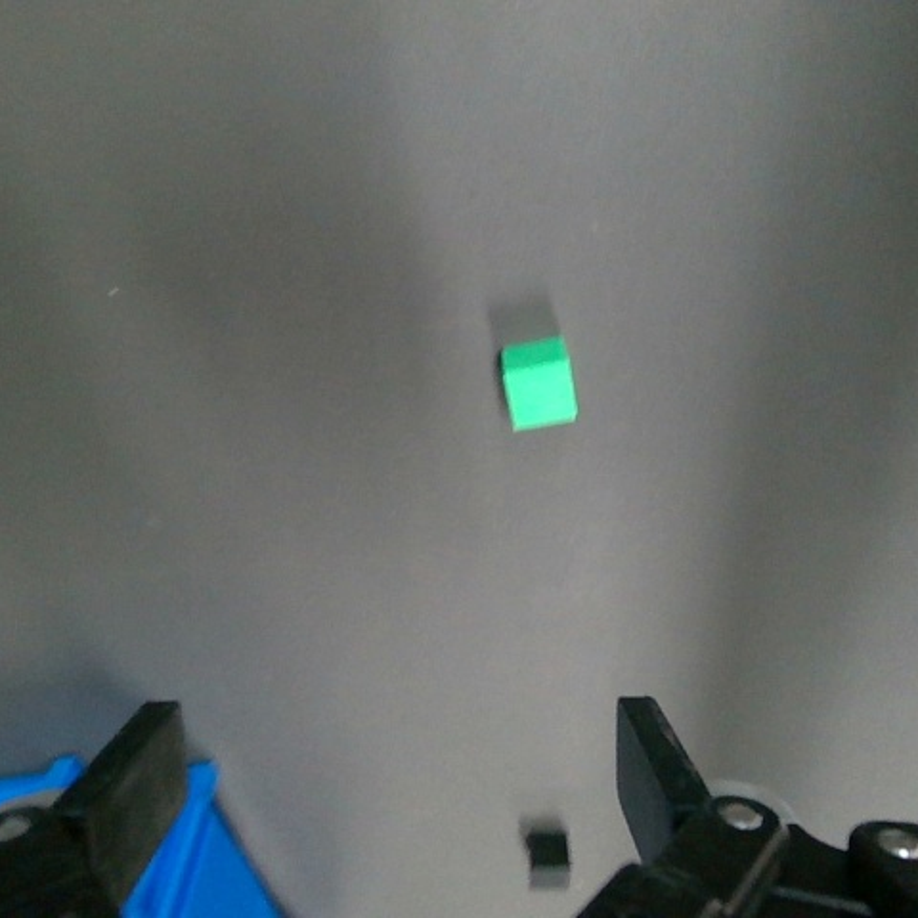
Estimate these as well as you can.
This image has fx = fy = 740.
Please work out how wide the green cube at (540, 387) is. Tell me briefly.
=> Best guess: 0.034 m.
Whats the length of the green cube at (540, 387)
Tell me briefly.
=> close to 0.049 m
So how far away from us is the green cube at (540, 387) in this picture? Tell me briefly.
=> About 0.394 m.
